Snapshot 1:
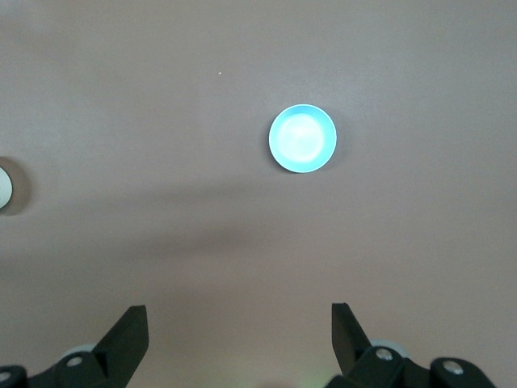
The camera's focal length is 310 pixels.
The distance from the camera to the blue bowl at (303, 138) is 59.2 centimetres.
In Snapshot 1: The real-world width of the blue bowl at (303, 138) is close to 12.4 centimetres.
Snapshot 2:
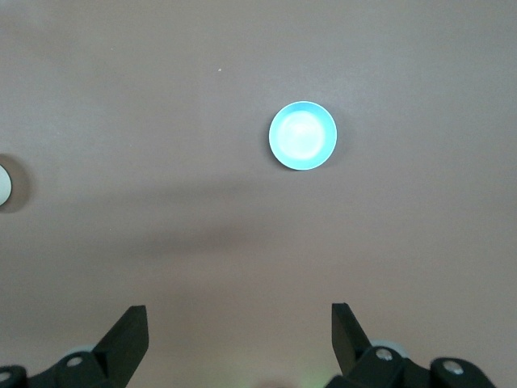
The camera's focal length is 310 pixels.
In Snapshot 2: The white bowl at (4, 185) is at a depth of 59.6 centimetres.
